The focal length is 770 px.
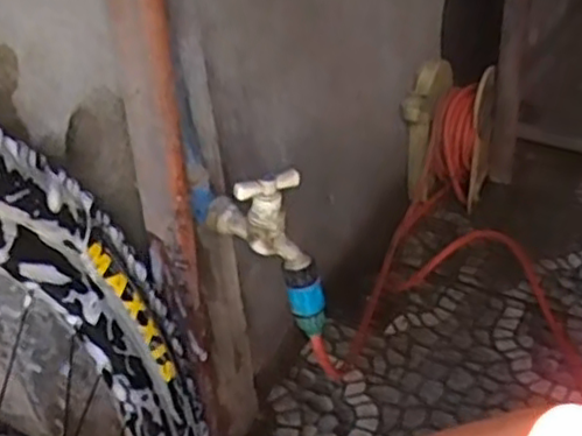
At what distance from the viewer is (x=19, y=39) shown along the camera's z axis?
0.541 meters

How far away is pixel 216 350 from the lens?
34.86 inches

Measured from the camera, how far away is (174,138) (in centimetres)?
60.3

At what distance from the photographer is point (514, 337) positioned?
3.703ft

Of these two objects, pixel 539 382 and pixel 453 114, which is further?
pixel 453 114

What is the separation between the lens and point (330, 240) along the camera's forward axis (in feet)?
3.912

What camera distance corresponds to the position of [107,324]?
0.595m

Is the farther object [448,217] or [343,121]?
[448,217]

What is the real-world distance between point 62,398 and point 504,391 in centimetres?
62.0

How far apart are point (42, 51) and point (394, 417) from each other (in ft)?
2.236

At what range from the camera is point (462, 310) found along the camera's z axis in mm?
1182

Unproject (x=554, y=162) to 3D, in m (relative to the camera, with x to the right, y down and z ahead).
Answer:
(0.491, -0.103, 1.455)

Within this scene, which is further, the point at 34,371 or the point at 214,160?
the point at 214,160

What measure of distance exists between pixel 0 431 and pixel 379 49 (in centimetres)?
76.4

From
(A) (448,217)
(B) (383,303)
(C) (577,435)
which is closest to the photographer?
(C) (577,435)

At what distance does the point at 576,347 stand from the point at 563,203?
33.0 centimetres

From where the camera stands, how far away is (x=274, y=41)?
3.121 ft

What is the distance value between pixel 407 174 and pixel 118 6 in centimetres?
88.5

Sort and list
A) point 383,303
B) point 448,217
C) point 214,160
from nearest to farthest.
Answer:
1. point 214,160
2. point 383,303
3. point 448,217

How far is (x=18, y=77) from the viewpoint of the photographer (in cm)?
54.8

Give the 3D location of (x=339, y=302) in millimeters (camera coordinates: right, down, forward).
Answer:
(77, 132, 1210)

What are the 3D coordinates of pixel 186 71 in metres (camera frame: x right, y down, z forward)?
(-0.096, -0.134, 0.701)

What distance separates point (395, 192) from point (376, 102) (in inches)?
6.50
